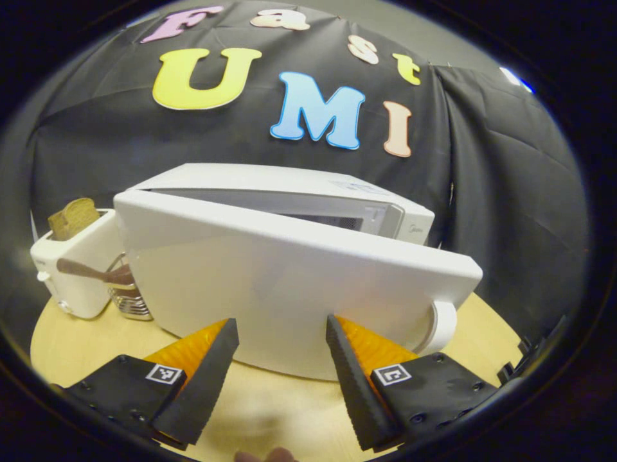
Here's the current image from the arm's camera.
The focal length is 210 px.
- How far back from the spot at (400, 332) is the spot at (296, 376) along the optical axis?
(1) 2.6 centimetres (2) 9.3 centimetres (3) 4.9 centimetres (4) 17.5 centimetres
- 2
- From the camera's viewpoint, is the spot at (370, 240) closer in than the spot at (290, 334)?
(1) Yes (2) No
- 1
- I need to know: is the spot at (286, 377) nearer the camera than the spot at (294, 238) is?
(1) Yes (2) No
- 2
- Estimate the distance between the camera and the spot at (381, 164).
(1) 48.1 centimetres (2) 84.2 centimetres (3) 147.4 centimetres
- 2
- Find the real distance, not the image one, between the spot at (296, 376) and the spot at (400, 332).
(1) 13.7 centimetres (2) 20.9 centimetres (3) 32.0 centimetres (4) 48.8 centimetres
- 2
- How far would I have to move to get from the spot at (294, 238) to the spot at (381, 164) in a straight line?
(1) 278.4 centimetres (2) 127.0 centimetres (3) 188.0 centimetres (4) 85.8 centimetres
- 4
